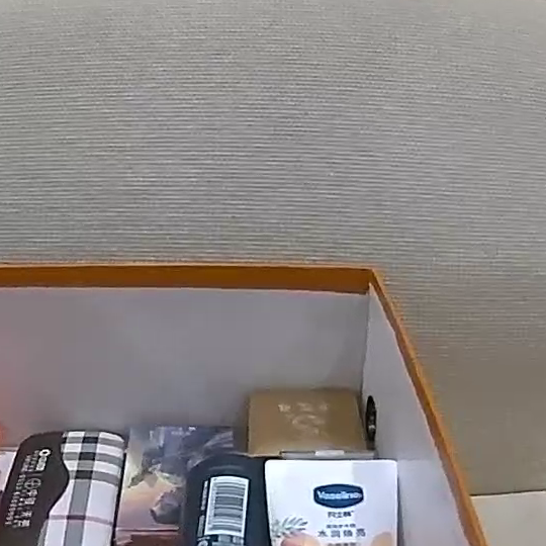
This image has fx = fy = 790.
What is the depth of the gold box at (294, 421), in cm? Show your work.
Real size ≈ 5.7 cm
Edges: (245, 422), (362, 420)
Apparent size = √((362 - 245)² + (422 - 420)²) = 117 px
Distance from the camera = focal length · real size / apparent size = 790 · 5.7 / 117 = 38.5 cm
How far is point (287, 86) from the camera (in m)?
0.388
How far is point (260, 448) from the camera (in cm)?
36.5
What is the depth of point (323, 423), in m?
0.378
